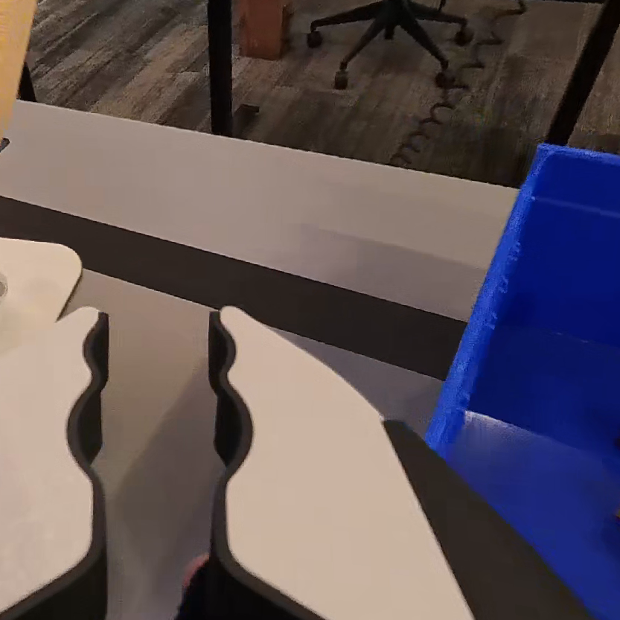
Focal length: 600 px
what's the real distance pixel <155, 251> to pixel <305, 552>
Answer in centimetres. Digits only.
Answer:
36.1
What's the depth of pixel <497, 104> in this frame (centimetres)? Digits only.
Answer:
259.3
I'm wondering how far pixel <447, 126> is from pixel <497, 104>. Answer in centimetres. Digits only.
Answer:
24.6
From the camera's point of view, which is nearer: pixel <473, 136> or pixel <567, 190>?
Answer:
pixel <567, 190>
